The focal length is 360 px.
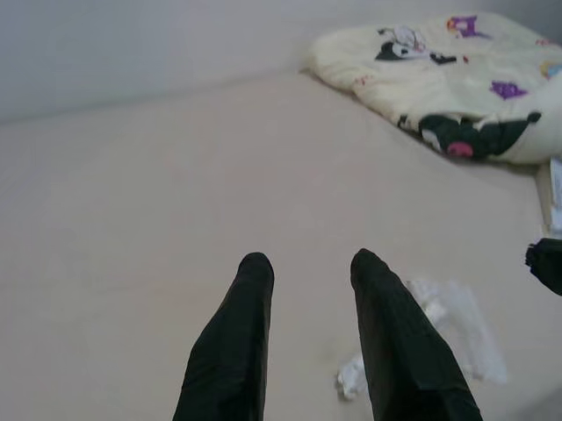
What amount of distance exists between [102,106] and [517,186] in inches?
34.06

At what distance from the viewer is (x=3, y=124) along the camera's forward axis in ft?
2.649

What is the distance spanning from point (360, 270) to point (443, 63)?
0.851m

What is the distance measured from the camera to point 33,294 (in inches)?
16.85

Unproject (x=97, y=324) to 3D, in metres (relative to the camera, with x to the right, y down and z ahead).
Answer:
(-0.209, 0.129, 0.395)

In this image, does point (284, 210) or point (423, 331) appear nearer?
point (423, 331)

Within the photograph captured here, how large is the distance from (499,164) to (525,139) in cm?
6.3

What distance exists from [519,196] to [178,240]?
49.1 centimetres

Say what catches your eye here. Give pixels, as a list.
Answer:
- crumpled clear wrapper (448, 307)

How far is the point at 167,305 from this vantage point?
41.1 cm

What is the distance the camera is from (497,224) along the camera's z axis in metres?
0.477

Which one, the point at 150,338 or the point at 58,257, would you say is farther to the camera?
the point at 58,257

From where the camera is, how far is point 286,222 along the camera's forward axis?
50.3 cm

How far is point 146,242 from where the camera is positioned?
1.597 feet

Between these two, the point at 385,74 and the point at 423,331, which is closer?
the point at 423,331

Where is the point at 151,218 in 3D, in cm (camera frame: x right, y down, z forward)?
(-19.5, 1.5, 52.4)

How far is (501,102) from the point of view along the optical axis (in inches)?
25.69

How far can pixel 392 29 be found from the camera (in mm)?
912
